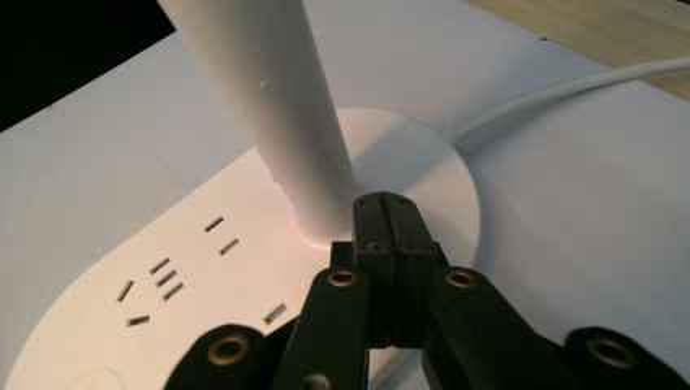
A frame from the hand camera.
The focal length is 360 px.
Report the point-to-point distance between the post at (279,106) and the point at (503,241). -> 0.110 m
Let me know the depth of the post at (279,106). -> 0.072 m
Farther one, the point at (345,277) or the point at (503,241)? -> The point at (503,241)
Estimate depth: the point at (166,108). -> 0.226 m
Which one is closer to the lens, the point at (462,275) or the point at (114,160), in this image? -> The point at (462,275)
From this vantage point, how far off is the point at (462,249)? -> 0.112 m
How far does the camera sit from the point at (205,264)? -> 0.127 m
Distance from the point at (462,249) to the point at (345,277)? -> 0.058 m
